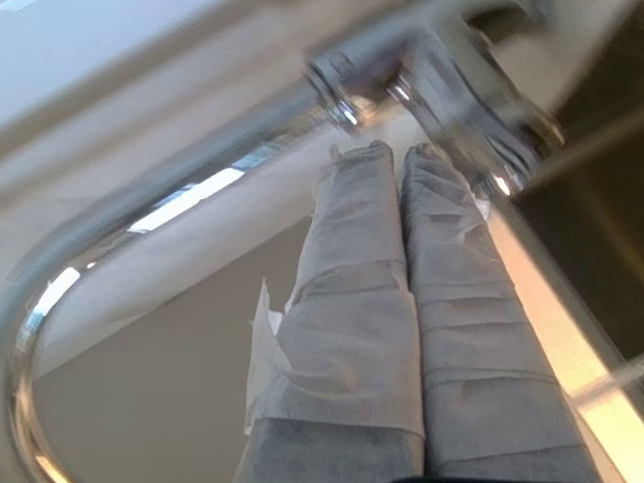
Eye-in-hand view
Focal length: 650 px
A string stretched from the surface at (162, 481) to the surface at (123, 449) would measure 52 millimetres.
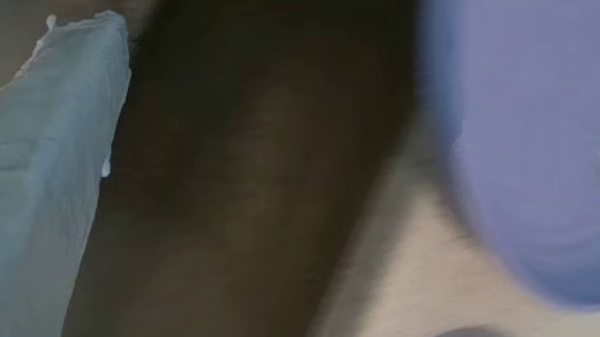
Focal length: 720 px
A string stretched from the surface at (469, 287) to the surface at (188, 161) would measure 142 millimetres.
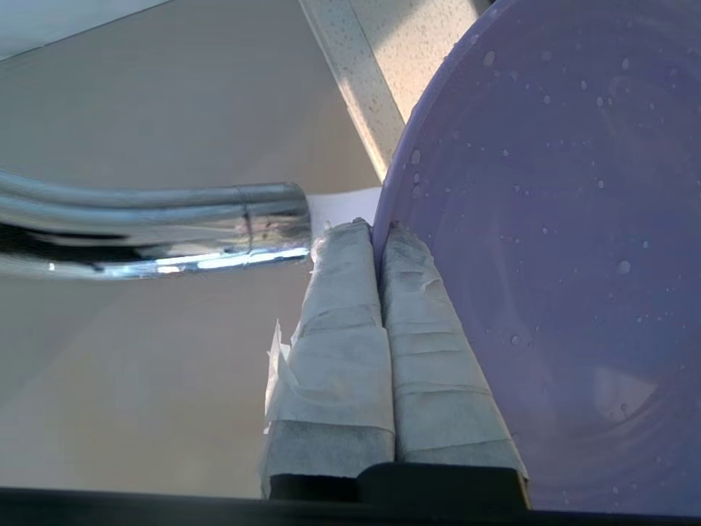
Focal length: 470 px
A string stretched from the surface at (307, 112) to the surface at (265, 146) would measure 58 millimetres.
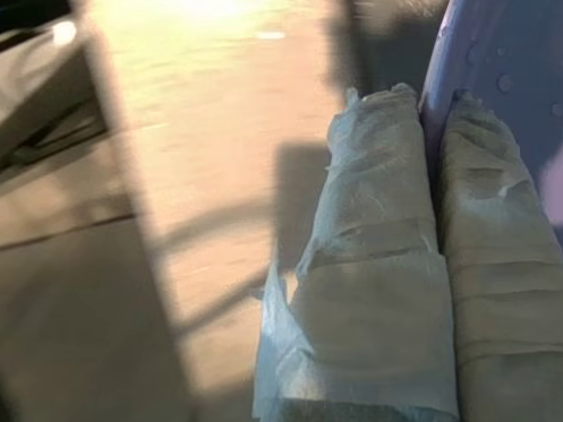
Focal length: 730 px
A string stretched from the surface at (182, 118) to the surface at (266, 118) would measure 35 millimetres.
